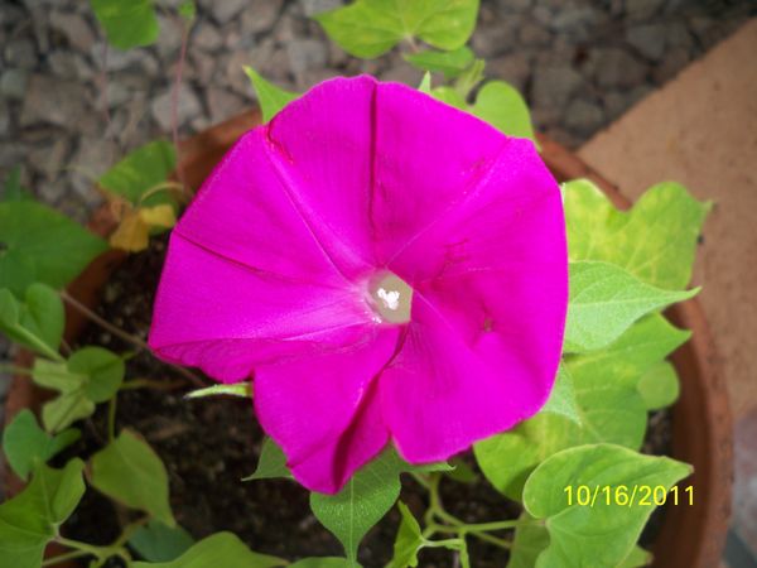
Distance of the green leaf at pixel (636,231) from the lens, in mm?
416mm

